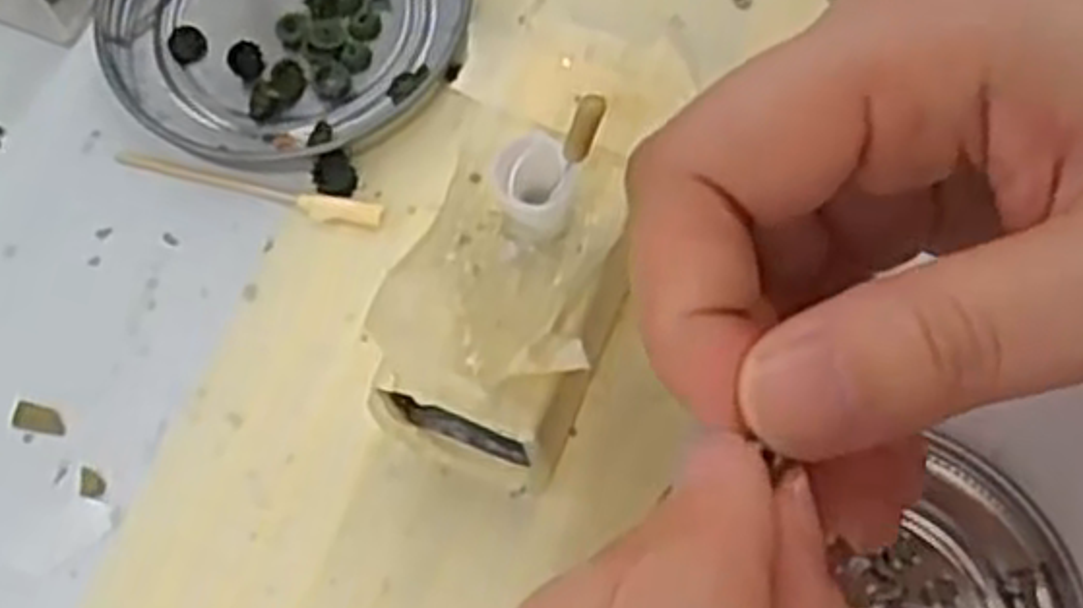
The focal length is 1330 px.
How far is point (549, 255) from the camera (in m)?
0.223
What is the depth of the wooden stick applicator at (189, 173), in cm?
27.4
